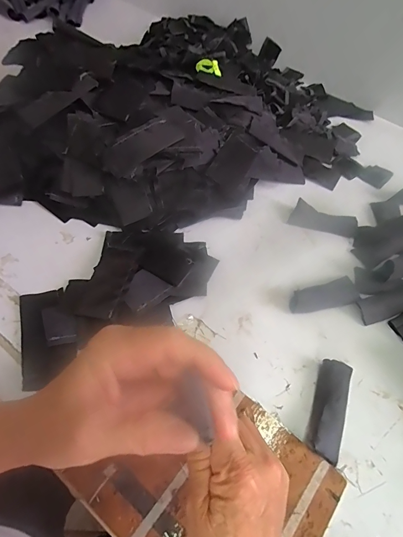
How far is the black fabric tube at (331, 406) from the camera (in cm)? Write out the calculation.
Edge pixels: (338, 360), (320, 455)
Actual size ≈ 10.7 cm
Size in the image = √((338 − 320)² + (455 − 360)²) = 97 px
Focal length ≈ 330 px
Distance from the camera = focal length × actual size / size in the image = 330 × 10.7 / 97 = 36.4 cm
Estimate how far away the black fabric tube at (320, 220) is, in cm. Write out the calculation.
Edge pixels: (292, 210), (356, 232)
Actual size ≈ 10.9 cm
Size in the image = √((356 − 292)² + (232 − 210)²) = 68 px
Distance from the camera = focal length × actual size / size in the image = 330 × 10.9 / 68 = 52.9 cm
